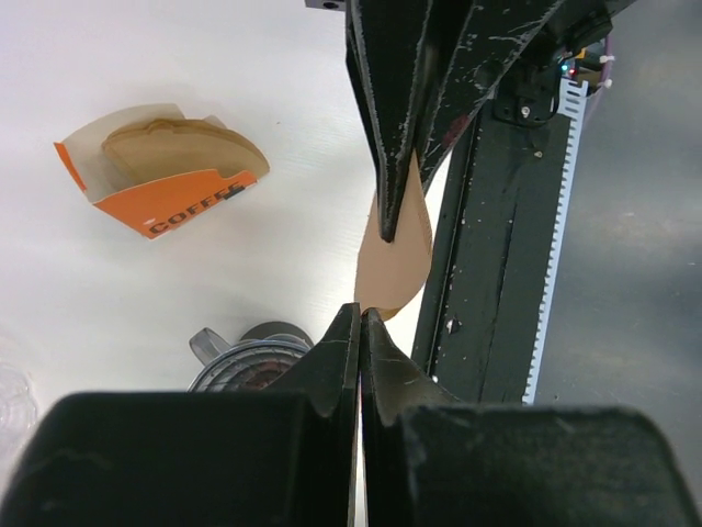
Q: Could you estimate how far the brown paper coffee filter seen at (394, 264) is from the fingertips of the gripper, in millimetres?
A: The gap is 32 mm.
